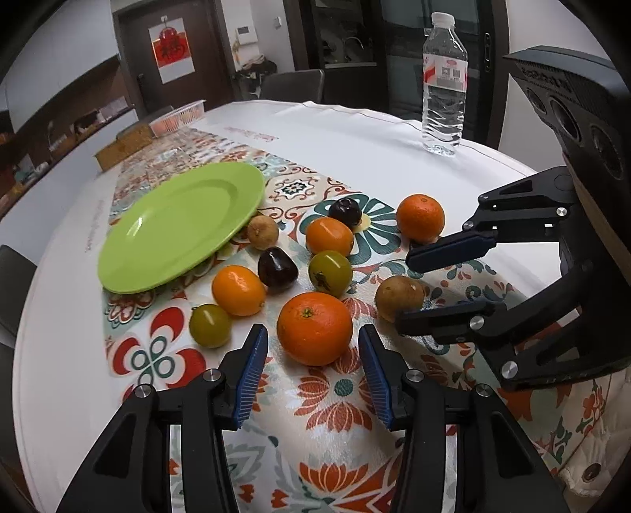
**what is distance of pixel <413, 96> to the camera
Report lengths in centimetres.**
107.7

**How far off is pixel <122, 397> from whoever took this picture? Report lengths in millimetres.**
118

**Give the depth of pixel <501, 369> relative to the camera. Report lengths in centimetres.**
6.6

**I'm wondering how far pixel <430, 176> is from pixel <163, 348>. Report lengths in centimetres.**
31.8

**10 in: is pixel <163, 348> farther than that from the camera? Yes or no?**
no

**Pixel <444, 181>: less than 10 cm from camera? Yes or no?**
no

